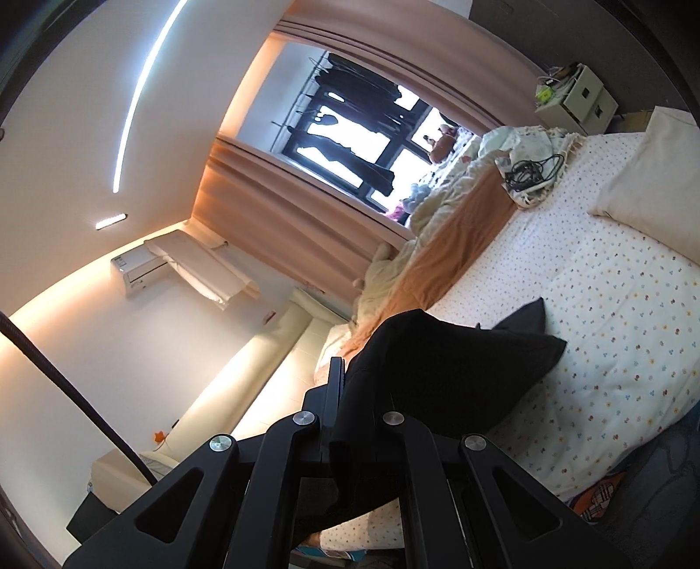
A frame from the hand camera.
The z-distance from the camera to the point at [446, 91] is 1215mm.
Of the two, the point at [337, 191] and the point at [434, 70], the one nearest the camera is the point at [434, 70].
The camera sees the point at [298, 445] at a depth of 68mm.
